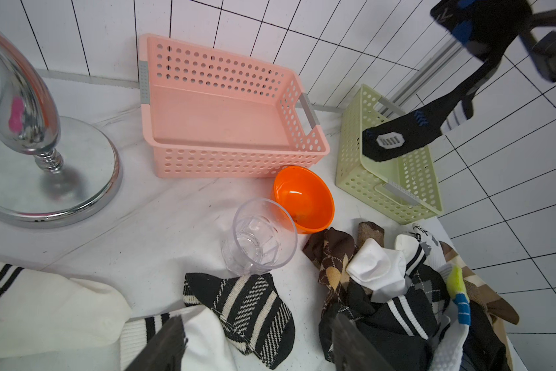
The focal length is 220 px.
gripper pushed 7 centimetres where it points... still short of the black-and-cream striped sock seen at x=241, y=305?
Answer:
yes
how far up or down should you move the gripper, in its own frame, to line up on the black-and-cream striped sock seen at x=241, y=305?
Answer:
14.3 centimetres down
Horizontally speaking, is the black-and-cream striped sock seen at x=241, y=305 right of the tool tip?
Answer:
no
